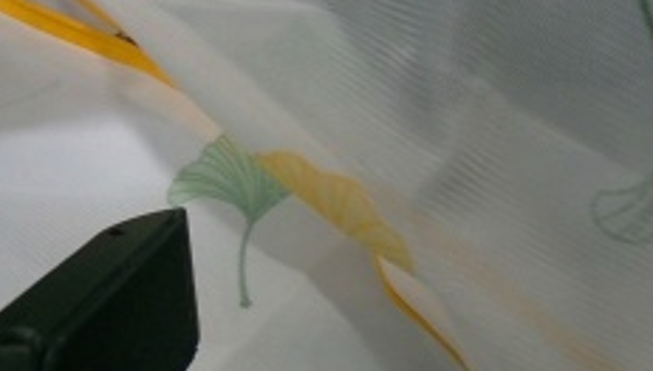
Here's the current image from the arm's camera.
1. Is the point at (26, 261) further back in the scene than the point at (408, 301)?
yes
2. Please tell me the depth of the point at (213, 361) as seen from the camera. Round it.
The camera sees the point at (213, 361) at a depth of 7 inches.
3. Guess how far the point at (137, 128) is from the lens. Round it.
From where the picture was taken, the point at (137, 128) is about 8 inches away.
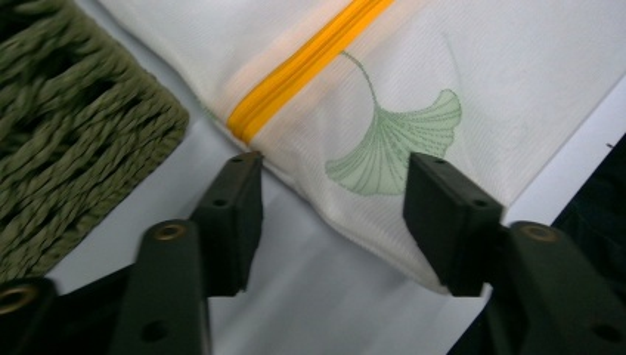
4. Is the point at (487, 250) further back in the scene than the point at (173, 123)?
no
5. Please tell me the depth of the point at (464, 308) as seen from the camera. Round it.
The camera sees the point at (464, 308) at a depth of 5 inches.
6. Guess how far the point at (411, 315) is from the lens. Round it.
From where the picture was taken, the point at (411, 315) is about 5 inches away.
